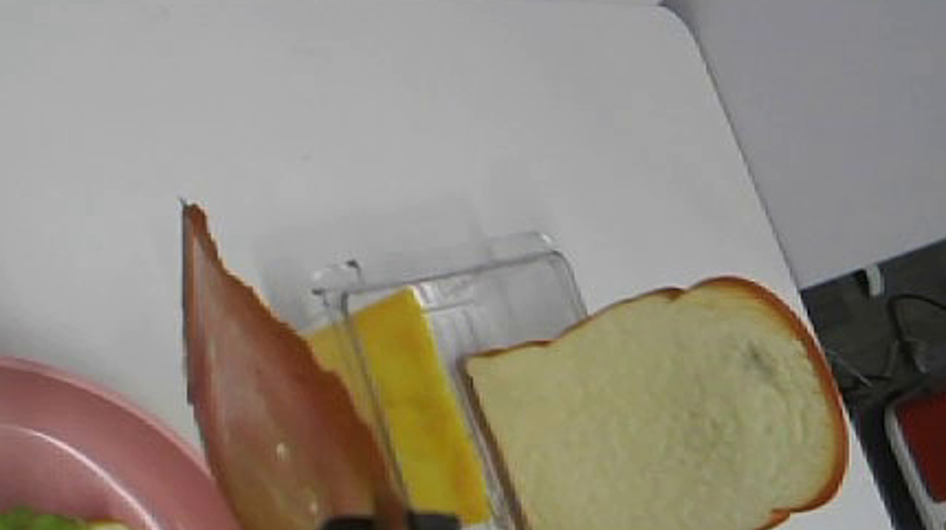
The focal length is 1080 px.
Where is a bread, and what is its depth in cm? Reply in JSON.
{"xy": [665, 432], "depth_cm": 42.5}
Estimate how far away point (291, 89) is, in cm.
46.9
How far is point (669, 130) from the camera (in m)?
0.660
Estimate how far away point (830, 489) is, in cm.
40.1
